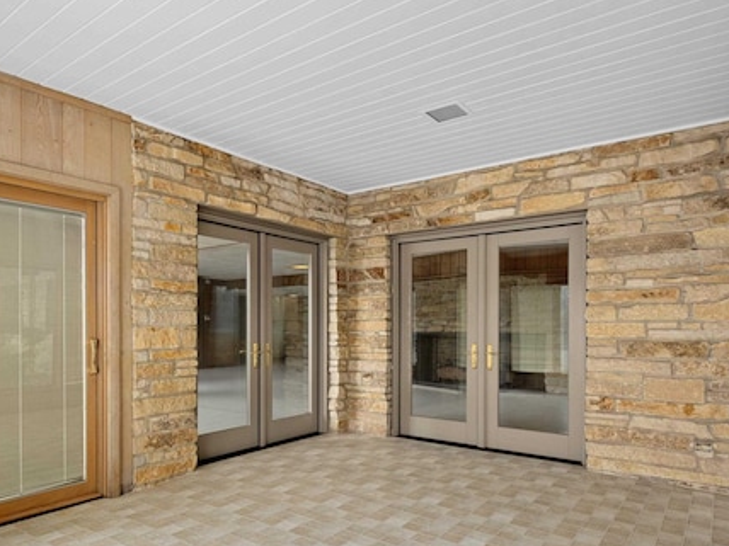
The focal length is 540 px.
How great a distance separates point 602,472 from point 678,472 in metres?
0.52

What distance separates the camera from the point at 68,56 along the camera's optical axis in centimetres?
294

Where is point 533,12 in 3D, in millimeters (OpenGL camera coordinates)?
(788, 1235, -2781)

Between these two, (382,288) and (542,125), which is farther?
(382,288)

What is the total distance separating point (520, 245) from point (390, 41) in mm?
2780

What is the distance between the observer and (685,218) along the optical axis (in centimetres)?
441

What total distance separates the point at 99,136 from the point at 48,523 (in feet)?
8.29

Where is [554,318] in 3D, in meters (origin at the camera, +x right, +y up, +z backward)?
(1.64, -0.42, -5.04)

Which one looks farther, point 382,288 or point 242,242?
point 382,288

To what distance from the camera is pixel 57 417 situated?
10.9 ft

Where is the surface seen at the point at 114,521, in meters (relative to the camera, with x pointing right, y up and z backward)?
(-1.52, -1.52, -3.08)

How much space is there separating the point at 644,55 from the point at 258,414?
13.1ft

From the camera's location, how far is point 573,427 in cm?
488

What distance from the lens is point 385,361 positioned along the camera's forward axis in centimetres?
580

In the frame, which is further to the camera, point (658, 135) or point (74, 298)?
point (658, 135)

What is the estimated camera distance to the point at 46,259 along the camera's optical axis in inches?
132

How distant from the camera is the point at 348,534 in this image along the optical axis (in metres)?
3.07

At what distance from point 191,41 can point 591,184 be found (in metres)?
3.39

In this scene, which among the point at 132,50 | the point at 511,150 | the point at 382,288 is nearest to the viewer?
the point at 132,50

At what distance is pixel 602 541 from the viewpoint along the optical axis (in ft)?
10.4

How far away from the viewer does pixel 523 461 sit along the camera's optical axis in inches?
192

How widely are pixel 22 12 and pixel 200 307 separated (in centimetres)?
252

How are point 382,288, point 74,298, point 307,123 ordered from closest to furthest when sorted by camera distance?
point 74,298
point 307,123
point 382,288
